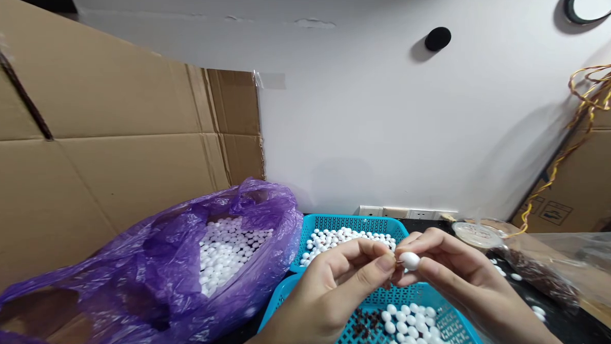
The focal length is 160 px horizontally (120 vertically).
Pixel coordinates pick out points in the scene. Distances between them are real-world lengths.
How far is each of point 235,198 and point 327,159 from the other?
0.946 feet

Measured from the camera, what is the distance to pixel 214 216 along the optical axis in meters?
0.53

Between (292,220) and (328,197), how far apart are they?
259 millimetres

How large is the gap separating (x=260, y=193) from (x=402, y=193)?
458 mm

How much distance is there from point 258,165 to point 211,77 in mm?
305

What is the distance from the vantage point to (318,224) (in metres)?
0.50

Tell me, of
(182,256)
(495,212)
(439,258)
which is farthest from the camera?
(495,212)

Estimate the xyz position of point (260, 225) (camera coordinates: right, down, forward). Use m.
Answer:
(-0.102, 0.167, 0.422)

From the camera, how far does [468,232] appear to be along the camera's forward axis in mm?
327

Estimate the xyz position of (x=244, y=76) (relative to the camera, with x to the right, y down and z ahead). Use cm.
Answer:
(-14.4, -31.2, 43.3)

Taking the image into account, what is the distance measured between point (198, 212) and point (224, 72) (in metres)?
0.44

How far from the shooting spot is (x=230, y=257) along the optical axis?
40.9 centimetres

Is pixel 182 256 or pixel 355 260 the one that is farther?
pixel 182 256

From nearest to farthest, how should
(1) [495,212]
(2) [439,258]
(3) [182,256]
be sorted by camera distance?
(2) [439,258], (3) [182,256], (1) [495,212]

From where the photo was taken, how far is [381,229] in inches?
18.10

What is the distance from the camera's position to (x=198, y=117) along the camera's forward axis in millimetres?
479

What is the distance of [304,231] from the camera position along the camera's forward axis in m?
0.47

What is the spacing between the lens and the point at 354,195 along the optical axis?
0.55 m

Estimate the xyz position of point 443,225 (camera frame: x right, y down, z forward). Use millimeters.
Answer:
(481, 250, 498)

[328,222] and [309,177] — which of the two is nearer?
[328,222]

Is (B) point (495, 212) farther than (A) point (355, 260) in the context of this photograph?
Yes

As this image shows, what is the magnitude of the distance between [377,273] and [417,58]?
22.36 inches

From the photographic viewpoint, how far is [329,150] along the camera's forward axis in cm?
51.1
